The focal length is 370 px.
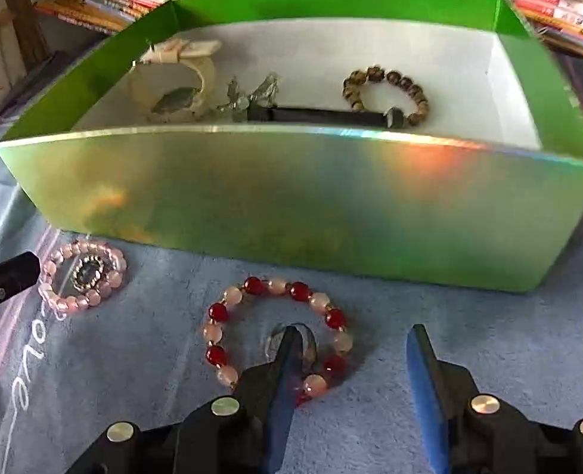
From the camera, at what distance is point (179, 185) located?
0.131 metres

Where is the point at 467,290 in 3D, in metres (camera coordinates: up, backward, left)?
(-0.022, -0.135, -0.071)

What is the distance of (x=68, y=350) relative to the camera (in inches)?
5.93

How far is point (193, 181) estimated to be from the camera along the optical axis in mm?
127

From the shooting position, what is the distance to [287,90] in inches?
9.70

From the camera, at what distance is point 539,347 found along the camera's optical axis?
4.47 inches

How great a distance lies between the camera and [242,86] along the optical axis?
0.261 metres

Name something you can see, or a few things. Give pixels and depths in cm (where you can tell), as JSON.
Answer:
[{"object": "cream watch", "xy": [171, 89], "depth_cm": 23.2}, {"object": "shiny green box", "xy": [302, 208], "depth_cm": 12.3}, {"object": "red-and-pink bracelet", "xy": [276, 326]}]

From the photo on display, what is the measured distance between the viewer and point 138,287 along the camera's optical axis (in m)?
0.166

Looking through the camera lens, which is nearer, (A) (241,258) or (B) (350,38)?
(A) (241,258)

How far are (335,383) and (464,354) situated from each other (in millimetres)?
49

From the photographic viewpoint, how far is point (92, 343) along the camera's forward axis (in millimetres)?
151

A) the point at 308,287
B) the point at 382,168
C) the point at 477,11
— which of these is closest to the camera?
the point at 382,168

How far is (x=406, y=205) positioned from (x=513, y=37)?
0.506ft

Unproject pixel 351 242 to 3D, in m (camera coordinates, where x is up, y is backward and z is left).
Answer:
(-0.002, -0.131, -0.021)

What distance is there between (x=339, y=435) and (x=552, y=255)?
98 mm

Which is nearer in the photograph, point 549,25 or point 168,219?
point 168,219

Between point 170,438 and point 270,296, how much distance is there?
8.3cm
